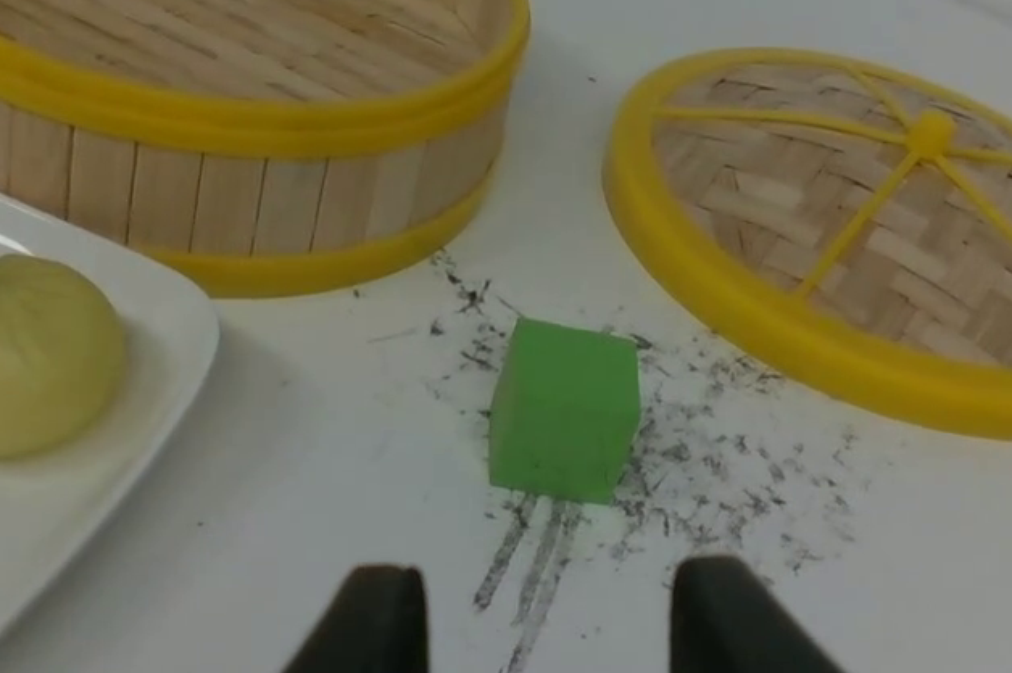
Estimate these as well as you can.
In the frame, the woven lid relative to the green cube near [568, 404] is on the right.
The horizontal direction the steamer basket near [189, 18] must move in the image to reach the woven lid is right.
